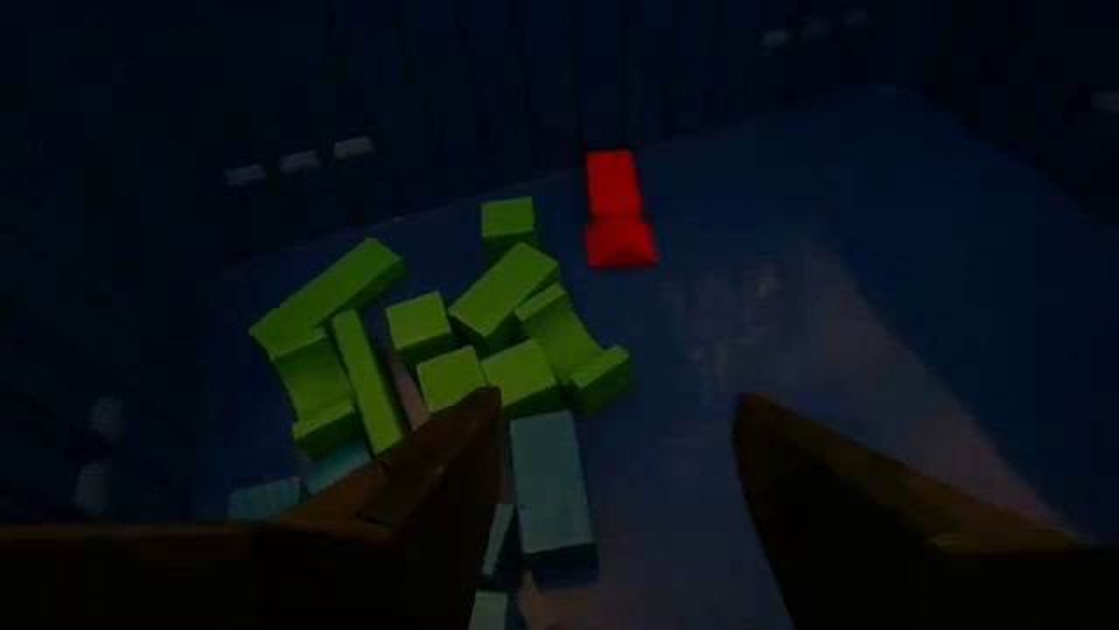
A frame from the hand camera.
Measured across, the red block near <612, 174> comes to 32 mm.
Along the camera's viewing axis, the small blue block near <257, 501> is 243 mm out.
